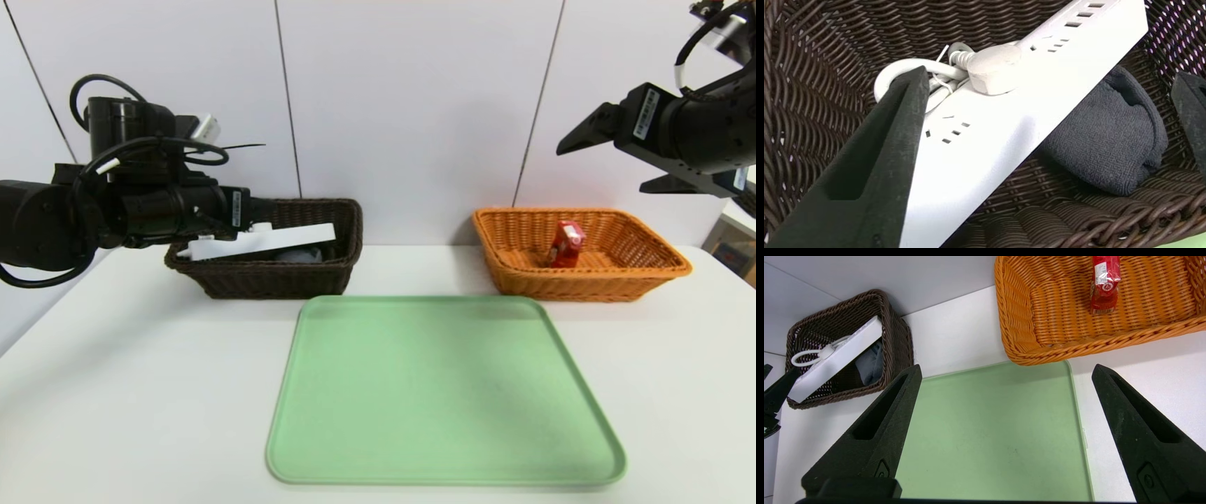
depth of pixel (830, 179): 8.3 cm
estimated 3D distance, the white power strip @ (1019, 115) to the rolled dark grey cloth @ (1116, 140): 7.4 cm
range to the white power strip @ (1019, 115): 19.8 cm
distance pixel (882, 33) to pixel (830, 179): 22.0 cm
